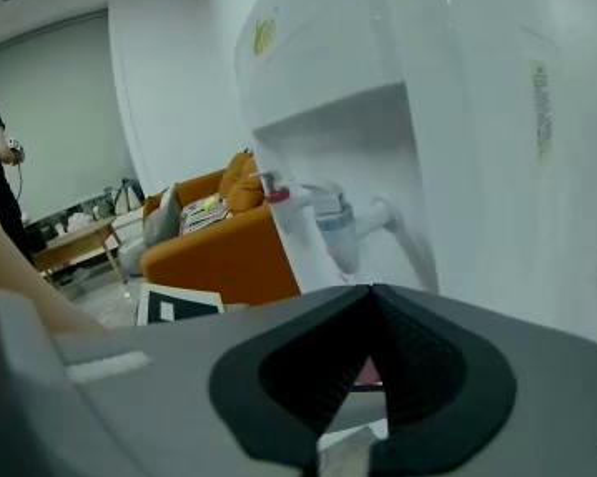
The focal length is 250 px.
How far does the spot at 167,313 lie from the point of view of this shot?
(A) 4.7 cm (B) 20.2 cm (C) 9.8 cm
(B)
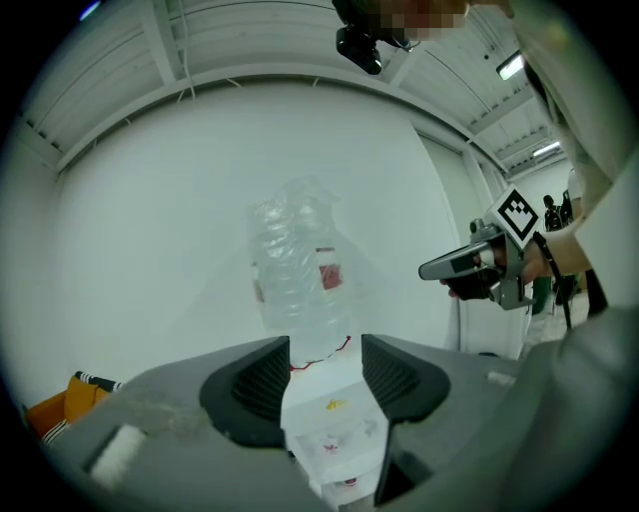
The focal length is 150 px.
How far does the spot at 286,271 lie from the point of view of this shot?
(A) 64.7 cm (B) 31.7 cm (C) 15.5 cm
(B)
